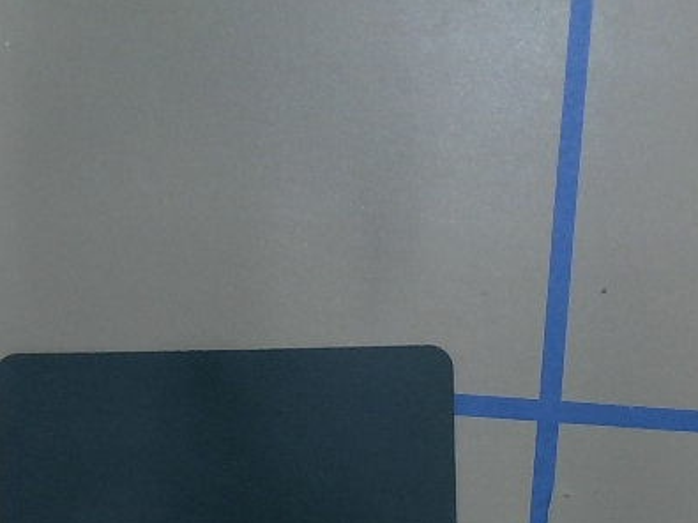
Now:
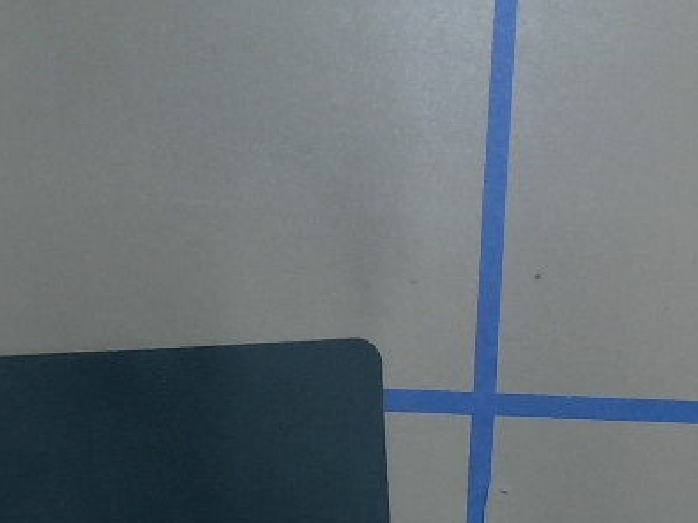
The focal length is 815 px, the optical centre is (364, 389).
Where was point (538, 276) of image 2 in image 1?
[604, 291]
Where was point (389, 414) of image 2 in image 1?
[459, 418]
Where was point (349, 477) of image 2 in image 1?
[418, 477]
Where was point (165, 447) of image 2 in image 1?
[247, 443]
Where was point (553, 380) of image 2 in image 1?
[617, 390]
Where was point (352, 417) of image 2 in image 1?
[423, 420]
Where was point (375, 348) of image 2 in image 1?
[447, 355]
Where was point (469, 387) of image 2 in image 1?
[535, 395]
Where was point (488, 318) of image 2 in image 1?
[555, 330]
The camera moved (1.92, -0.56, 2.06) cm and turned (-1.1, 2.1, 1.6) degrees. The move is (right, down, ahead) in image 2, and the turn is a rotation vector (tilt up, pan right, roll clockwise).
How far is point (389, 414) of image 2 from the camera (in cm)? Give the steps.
In image 1: (459, 418)
Lens distortion: small
With the camera's turn undone = (459, 418) rotated by (1.1, -2.1, -1.6) degrees = (429, 400)
Shift in x = 429 - 389 = 40 px
Pixels from centre = 429 - 364 = 65 px
Depth = (focal length * move right - pixels from centre * move ahead) / shift = (815 * 1.92 - 65 * 2.06) / 40 = (1564.8 - 133.9) / 40 = 1430.9 / 40 = 35.8 cm
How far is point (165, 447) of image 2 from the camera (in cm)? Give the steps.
In image 1: (247, 443)
Lens distortion: small
With the camera's turn undone = (247, 443) rotated by (1.1, -2.1, -1.6) degrees = (218, 431)
Shift in x = 218 - 165 = 53 px
Pixels from centre = 218 - 364 = -146 px
Depth = (focal length * move right - pixels from centre * move ahead) / shift = (815 * 1.92 - (-146) * 2.06) / 53 = (1564.8 - (-300.76)) / 53 = 1865.56 / 53 = 35.2 cm
